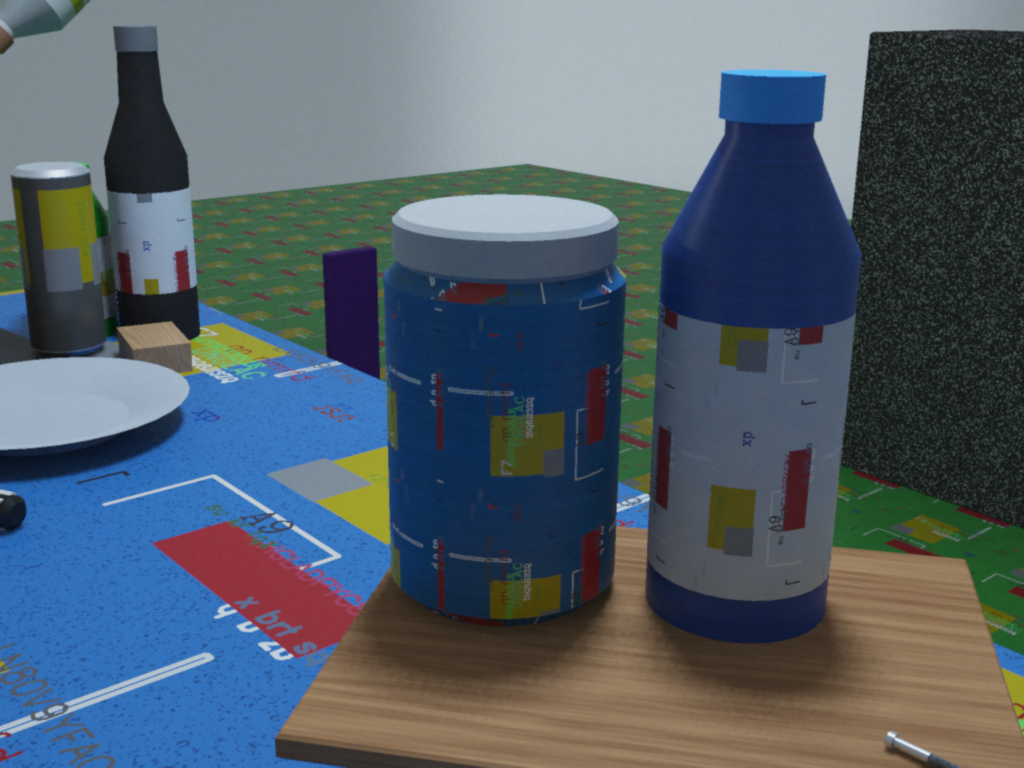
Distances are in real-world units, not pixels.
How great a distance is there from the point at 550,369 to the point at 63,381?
53.4 centimetres

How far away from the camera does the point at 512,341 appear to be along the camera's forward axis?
350 mm

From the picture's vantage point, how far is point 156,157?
2.870ft

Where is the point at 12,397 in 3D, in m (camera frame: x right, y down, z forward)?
(-0.320, 0.009, 0.773)

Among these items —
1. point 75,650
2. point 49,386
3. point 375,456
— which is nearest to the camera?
point 75,650

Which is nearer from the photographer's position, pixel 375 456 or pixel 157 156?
pixel 375 456

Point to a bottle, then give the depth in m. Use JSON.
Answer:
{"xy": [149, 195], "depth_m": 0.879}

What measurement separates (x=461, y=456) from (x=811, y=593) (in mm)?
119

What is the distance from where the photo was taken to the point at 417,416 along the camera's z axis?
14.49 inches

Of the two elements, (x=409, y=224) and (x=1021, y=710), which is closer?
(x=409, y=224)

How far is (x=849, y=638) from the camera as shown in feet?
1.25

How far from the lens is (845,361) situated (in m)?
0.36

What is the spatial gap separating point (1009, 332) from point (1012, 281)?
3.81 inches

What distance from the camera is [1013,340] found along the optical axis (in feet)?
7.42

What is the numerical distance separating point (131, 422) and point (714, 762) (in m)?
0.49

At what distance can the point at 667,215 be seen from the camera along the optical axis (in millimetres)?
5487

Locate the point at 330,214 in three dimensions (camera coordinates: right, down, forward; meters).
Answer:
(-0.816, -0.762, 5.431)

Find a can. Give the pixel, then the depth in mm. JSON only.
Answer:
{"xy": [59, 257], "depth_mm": 850}

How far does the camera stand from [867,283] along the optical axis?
8.147 ft
